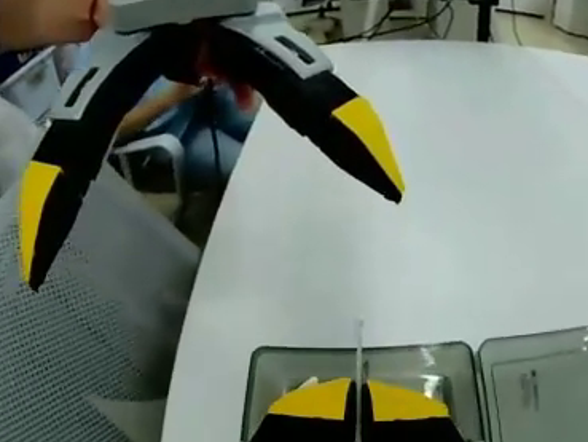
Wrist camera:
Seen from the camera, the spot at pixel column 309, row 23 lies at a depth of 344 cm.
From the spot at pixel column 523, row 315 to the spot at pixel column 236, row 114 it is 98 cm.
The straight-line distance between the spot at pixel column 243, row 2 and the spot at pixel column 474, row 257 is 23 cm.
The depth of the spot at pixel column 407, row 77 is 46 cm.
Looking through the camera, the spot at pixel column 236, row 114 is about 101 cm away.
